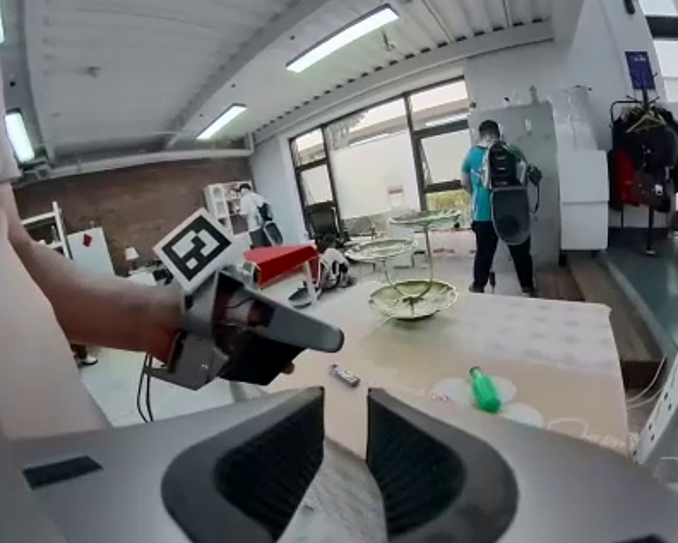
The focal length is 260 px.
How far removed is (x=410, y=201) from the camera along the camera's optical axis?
3.862 m

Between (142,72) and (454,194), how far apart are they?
4161mm

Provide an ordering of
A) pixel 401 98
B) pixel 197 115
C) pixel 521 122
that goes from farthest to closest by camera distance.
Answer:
pixel 401 98 > pixel 197 115 > pixel 521 122

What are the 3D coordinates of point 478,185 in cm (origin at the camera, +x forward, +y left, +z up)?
(200.5, -120.4, 74.1)

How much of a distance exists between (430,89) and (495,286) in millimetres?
2957

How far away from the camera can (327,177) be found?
15.353ft

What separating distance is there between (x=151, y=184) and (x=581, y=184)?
6146mm

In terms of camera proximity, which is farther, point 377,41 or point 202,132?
point 202,132

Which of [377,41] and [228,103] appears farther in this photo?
[228,103]

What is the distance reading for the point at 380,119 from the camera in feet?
12.369

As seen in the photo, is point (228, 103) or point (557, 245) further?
point (228, 103)

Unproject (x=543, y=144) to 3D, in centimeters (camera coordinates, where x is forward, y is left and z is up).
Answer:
(210.6, -213.8, 132.8)

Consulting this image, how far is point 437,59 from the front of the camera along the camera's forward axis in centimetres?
267.6

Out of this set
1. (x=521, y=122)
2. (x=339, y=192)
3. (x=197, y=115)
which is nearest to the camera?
(x=521, y=122)

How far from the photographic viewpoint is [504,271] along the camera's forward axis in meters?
2.648

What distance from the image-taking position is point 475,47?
234.4cm

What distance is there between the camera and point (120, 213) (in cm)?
358.0

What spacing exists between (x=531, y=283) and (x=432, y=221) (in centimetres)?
219.5

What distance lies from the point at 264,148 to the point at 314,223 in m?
2.014

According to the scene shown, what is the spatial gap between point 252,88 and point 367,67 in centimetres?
165.3

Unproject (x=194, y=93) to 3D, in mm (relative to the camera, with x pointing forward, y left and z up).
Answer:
(2761, 1922, 2323)

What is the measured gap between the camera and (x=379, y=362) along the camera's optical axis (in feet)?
1.715

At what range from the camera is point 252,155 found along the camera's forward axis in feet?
17.291
